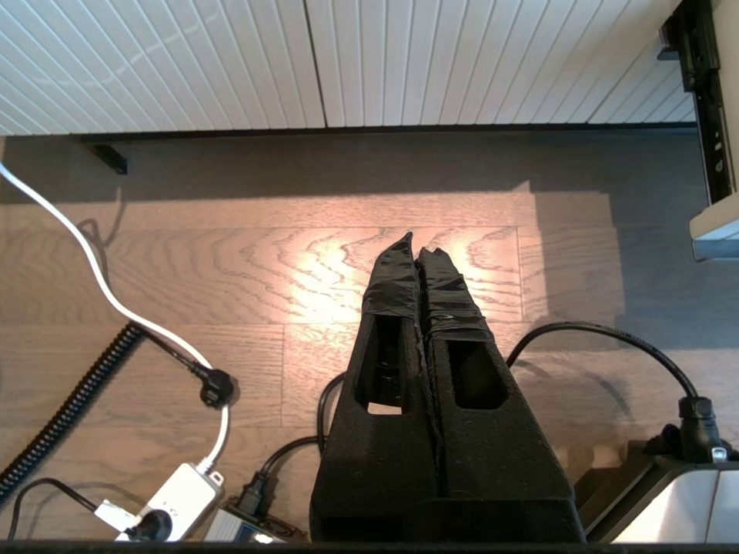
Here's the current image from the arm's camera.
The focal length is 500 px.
Prompt: For this photo, is the surface at x=573, y=366 or the surface at x=242, y=95 closer to the camera? Format: JSON
Response: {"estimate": "surface at x=242, y=95"}

Prompt: How far does the surface at x=623, y=127 sit from the surface at x=272, y=31 in centimeters? Roughly is fine. Format: JSON
Response: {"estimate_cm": 52}

Prompt: Depth reading at the surface at x=272, y=31 in centimeters? Roughly is fine. Format: JSON
Response: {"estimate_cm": 43}

Prompt: What's the depth of the surface at x=267, y=147 in this frame in centimeters? Roughly is fine. Format: JSON
Response: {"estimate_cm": 71}

Prompt: Work out how far the surface at x=623, y=127 is from the camera's viewpoint. Answer in centimeters. Roughly is fine. Format: JSON
Response: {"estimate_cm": 70}

Prompt: How far do you reckon the surface at x=465, y=135 is from the surface at x=654, y=48 in centimeters? Roughly is fine. Format: JSON
Response: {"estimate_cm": 28}

Prompt: Looking at this photo, what's the depth of the surface at x=465, y=135 in centimeters? Roughly is fine. Format: JSON
Response: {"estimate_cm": 71}

